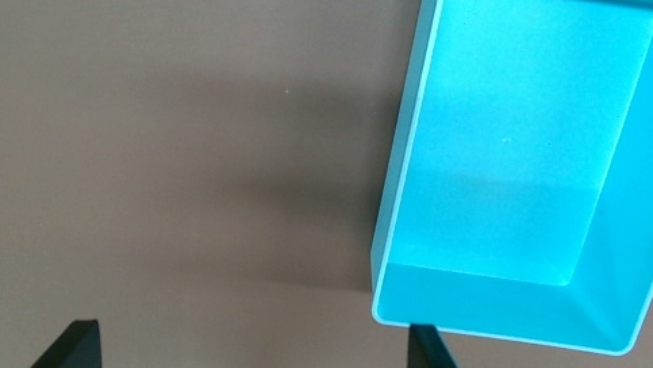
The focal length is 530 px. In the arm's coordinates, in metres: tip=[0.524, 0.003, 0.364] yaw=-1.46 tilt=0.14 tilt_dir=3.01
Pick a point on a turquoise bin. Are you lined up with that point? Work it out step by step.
Turquoise bin: pixel (563, 100)
Where the gripper would land: (291, 115)
Offset right in the picture ≈ 0.265 m
Offset up in the picture ≈ 0.013 m
Picture right, in the arm's axes = (cos(yaw), sin(yaw)) = (cos(-1.46), sin(-1.46)) = (0.111, -0.994)
Picture up, in the arm's axes = (-sin(yaw), cos(yaw)) = (0.994, 0.111)
Move = offset right * picture right + offset up * picture up = 0.265 * (0.111, -0.994) + 0.013 * (0.994, 0.111) = (0.042, -0.262) m
Target = tip + move = (0.524, 0.003) + (0.042, -0.262) = (0.566, -0.259) m
Length of the move = sqrt(0.042^2 + (-0.262)^2) = 0.265 m
Lined up (within 0.02 m)? 0.265 >= 0.02, so no
